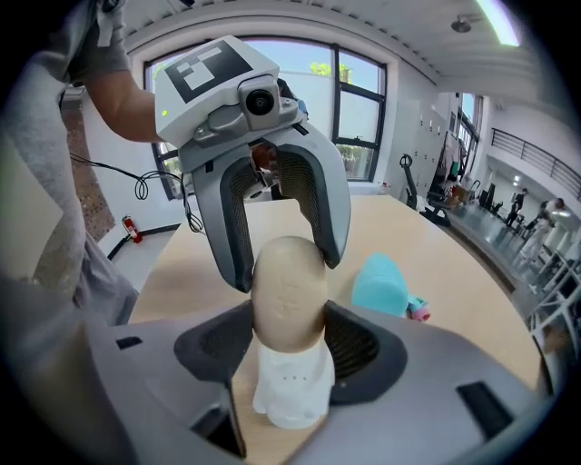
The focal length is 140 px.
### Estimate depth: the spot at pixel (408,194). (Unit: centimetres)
142.6 cm

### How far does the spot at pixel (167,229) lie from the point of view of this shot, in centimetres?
175.8 cm

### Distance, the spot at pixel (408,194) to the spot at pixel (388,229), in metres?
1.665 m

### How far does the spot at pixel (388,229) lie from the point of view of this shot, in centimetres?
40.0 cm

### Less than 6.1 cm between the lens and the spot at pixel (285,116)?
no

